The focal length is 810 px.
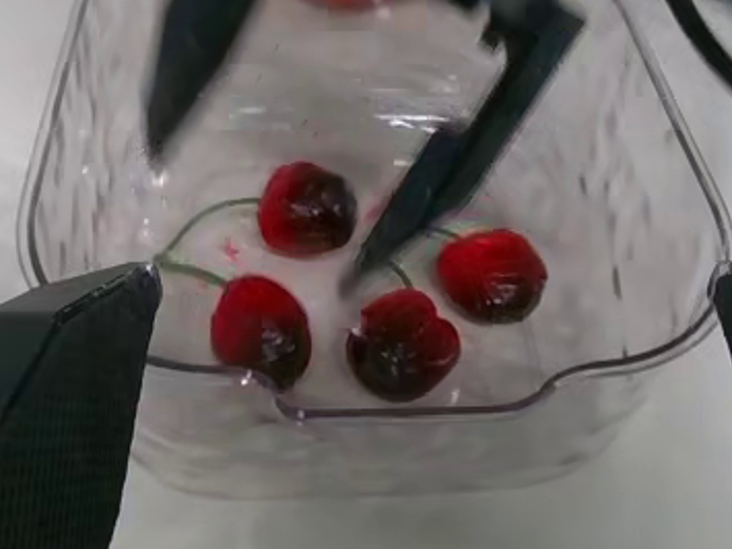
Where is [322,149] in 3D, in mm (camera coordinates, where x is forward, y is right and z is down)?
(287, -15, -44)

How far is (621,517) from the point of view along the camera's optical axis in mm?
218

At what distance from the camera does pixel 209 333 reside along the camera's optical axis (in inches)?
9.39

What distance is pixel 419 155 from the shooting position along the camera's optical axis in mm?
203

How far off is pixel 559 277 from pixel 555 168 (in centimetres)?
4.8

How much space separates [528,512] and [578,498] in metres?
0.015

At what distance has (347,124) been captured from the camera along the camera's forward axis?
0.295 m

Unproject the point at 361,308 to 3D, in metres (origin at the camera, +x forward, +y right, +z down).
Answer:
(0.250, -0.001, 0.010)

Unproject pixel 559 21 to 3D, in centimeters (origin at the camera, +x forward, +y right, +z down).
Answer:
(16.6, 4.0, -5.2)

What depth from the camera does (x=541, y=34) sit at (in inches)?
6.56

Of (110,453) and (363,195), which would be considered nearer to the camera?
(110,453)

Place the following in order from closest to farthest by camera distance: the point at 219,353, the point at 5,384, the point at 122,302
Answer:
the point at 5,384 → the point at 122,302 → the point at 219,353

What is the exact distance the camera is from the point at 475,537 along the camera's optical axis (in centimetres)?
21.1

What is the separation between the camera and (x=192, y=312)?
0.242 metres

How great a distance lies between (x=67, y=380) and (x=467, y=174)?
136 millimetres

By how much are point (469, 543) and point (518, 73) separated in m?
0.118

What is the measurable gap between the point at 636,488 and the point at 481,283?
0.230 ft

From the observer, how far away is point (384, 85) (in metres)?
0.308

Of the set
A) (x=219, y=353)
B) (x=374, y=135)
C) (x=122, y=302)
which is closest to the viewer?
(x=122, y=302)

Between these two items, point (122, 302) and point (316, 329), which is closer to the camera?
point (122, 302)

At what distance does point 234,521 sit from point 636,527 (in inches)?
4.11

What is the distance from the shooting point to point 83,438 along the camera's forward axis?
0.077 meters

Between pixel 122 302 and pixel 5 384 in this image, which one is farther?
pixel 122 302
